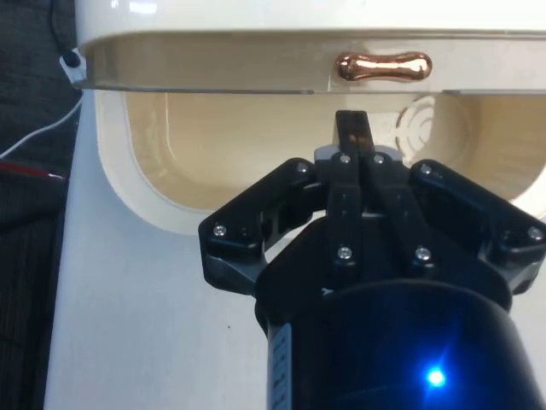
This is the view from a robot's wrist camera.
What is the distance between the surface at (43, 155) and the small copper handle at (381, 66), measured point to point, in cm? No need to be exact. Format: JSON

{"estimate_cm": 125}

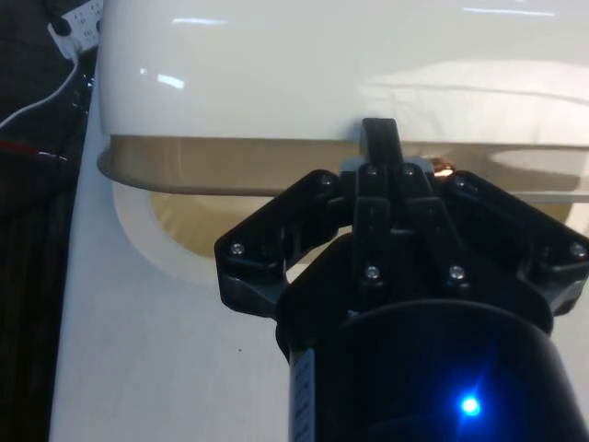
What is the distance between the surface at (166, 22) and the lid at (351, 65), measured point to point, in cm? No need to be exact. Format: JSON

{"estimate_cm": 8}

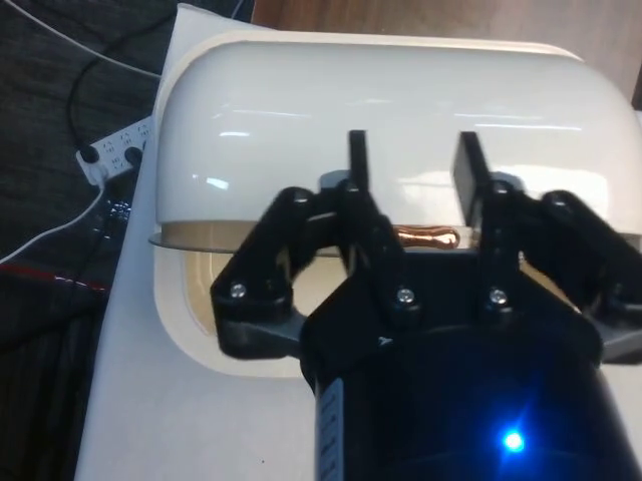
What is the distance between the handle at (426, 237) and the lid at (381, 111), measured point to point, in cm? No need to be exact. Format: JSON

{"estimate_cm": 8}

